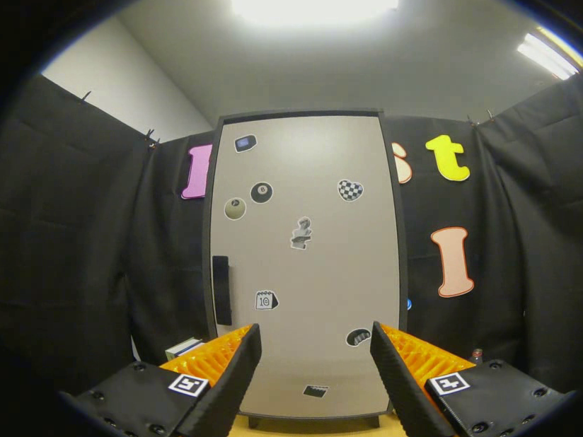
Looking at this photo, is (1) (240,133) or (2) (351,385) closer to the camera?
(2) (351,385)

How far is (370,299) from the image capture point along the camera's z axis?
36.2 cm

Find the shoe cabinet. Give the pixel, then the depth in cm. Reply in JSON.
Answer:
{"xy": [306, 255], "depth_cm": 39.6}

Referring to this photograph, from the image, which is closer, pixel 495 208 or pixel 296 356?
pixel 296 356

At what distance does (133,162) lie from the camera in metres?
0.99

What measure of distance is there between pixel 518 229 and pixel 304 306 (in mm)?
983

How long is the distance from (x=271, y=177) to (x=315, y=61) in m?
2.27

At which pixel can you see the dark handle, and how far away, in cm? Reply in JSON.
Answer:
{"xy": [221, 290], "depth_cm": 37.9}

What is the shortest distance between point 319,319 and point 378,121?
1.570 ft

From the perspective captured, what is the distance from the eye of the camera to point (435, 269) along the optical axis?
813 millimetres

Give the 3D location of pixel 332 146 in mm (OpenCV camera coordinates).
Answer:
(79, -167, 443)

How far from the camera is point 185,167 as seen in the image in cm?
100.7

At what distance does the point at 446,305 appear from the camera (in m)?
0.75

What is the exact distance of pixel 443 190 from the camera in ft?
2.92

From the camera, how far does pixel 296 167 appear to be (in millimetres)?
440

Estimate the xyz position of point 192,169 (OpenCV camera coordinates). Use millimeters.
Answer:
(-465, -267, 998)

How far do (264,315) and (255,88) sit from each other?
268.7 cm

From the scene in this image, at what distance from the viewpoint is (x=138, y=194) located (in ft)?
3.18

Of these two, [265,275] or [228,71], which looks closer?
[265,275]
